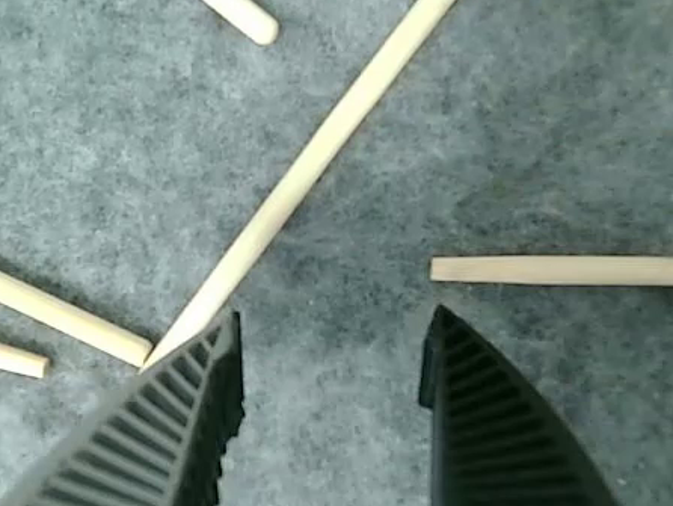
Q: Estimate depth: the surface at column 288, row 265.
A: 13.8 centimetres.
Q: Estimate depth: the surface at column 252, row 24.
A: 13.1 centimetres.
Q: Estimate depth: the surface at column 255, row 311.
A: 14.0 centimetres.
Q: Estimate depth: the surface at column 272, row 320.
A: 14.0 centimetres.
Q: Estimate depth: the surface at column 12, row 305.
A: 14.1 centimetres.
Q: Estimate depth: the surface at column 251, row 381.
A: 14.2 centimetres.
